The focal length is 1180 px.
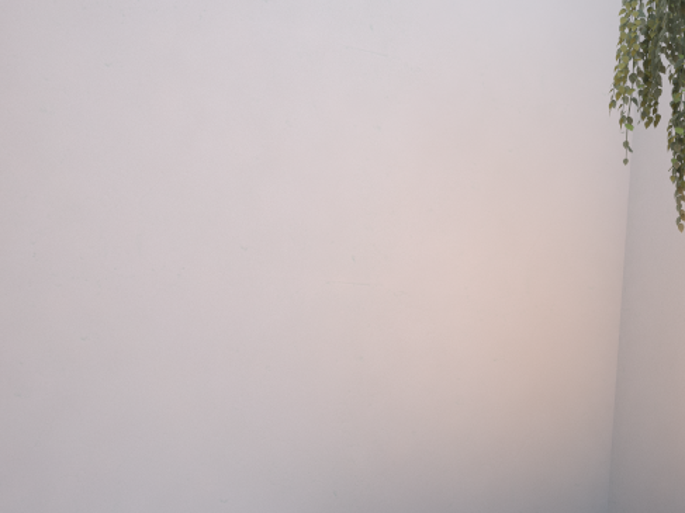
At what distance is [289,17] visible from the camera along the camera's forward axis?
183 inches

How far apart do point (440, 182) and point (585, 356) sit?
3.39 feet

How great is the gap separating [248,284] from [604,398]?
5.54 ft

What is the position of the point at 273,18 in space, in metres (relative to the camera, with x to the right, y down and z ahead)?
(-0.23, -0.84, 4.62)

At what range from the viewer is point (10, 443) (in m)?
4.17

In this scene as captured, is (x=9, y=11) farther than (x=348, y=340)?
No

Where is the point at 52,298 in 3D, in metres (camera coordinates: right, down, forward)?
(-0.84, 0.14, 4.24)

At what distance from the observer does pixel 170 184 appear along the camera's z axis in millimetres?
4427

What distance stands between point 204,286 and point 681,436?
197 centimetres

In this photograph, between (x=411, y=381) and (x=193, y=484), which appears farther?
(x=411, y=381)

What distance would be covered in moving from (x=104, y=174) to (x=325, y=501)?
1.36 meters

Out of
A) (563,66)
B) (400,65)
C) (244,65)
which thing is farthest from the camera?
(563,66)

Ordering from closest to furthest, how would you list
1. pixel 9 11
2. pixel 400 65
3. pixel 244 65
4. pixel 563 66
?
pixel 9 11 → pixel 244 65 → pixel 400 65 → pixel 563 66

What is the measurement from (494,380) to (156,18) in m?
1.82

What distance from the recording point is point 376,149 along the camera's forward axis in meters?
4.79

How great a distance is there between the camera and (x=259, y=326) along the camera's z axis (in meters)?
4.55

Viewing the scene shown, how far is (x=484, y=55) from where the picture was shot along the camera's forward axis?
5.04 meters

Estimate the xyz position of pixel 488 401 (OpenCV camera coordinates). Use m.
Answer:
(0.57, 0.59, 4.98)

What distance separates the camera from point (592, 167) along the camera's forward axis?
5.29m

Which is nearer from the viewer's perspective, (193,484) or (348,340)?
(193,484)

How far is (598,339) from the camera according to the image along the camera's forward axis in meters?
5.27

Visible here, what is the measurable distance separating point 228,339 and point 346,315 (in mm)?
442

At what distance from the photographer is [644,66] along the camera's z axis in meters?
3.07
